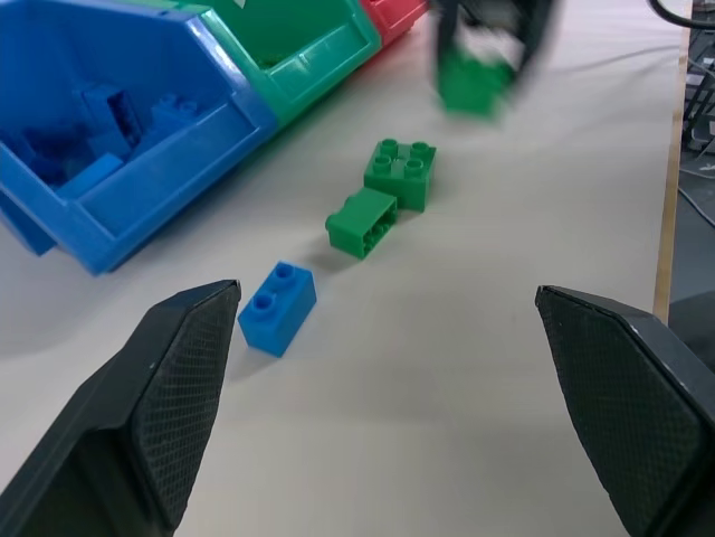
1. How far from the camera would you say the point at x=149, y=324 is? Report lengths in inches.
Somewhere near 2.9 in.
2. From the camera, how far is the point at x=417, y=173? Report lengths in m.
Maybe 0.220 m.
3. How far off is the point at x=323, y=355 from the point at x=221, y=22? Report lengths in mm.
About 184 mm.
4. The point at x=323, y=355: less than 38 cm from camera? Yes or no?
yes
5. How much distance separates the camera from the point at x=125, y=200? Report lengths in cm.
I'd say 19.0 cm.
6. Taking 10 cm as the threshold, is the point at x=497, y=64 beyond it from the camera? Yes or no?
yes
